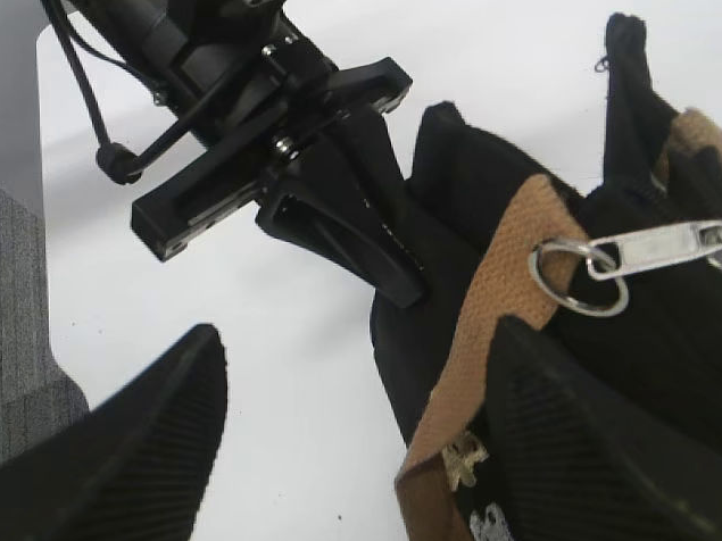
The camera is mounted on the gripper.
nearer of the surface at (704, 488) and the zipper at (621, 266):
surface at (704, 488)
the surface at (249, 68) camera range (mm):
211
est. distance the surface at (423, 298) to the zipper at (621, 266) (mm):
104
